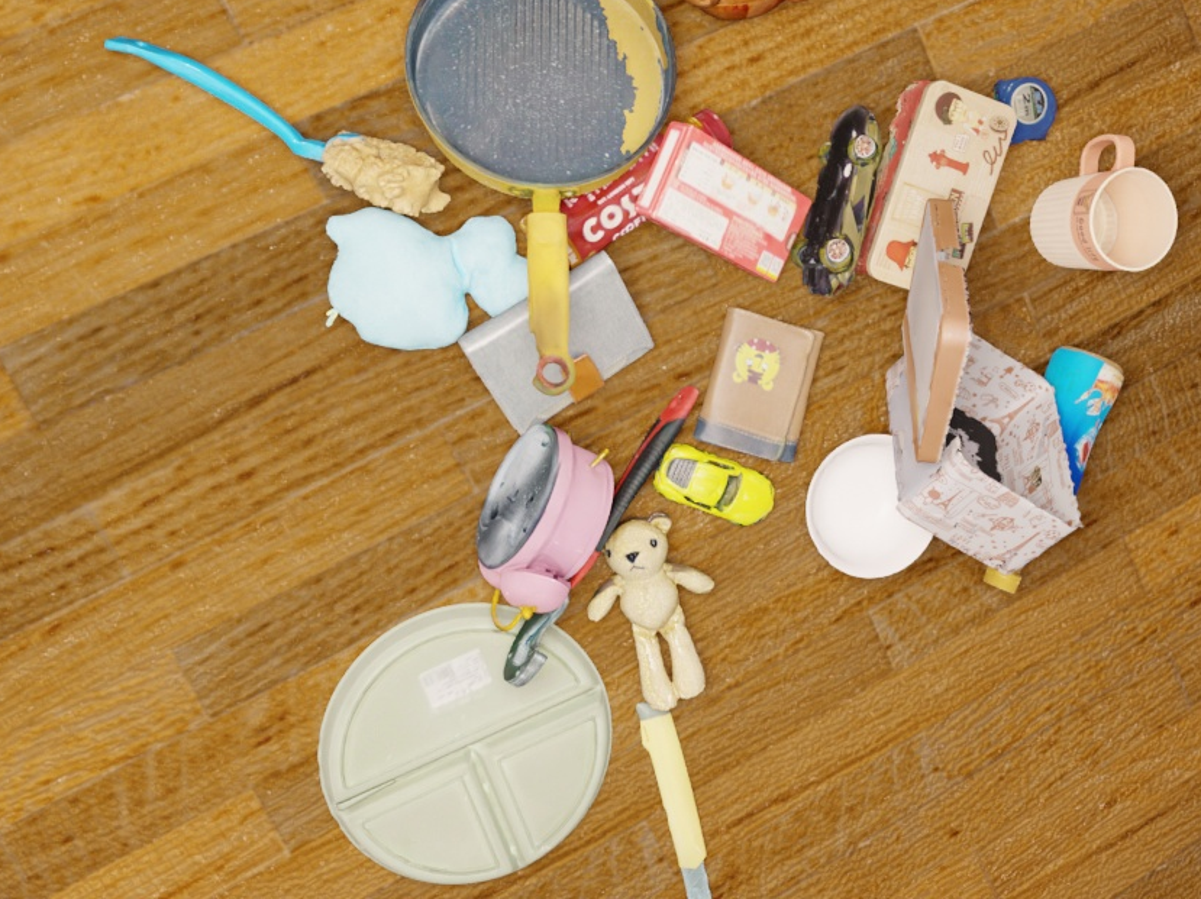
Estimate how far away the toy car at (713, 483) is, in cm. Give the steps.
Endpoints: (660, 465), (772, 506)
True size ≈ 9.8 cm
Size in pixels = √((772 - 660)² + (506 - 465)²) = 119 px
Focal length ≈ 1330 px
Depth = focal length · true size / size in pixels = 1330 · 9.8 / 119 = 109.5 cm
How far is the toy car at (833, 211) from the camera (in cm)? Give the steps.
Endpoints: (861, 106), (818, 295)
True size ≈ 15.8 cm
Size in pixels = √((861 - 818)² + (295 - 106)²) = 194 px
Depth = focal length · true size / size in pixels = 1330 · 15.8 / 194 = 108.3 cm
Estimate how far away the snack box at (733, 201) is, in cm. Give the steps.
Endpoints: (651, 163), (795, 236)
True size ≈ 12.6 cm
Size in pixels = √((795 - 651)² + (236 - 163)²) = 161 px
Depth = focal length · true size / size in pixels = 1330 · 12.6 / 161 = 104.1 cm
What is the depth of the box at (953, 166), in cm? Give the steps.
Endpoints: (964, 87), (898, 288)
True size ≈ 17.6 cm
Size in pixels = √((964 - 898)² + (288 - 87)²) = 212 px
Depth = focal length · true size / size in pixels = 1330 · 17.6 / 212 = 110.4 cm
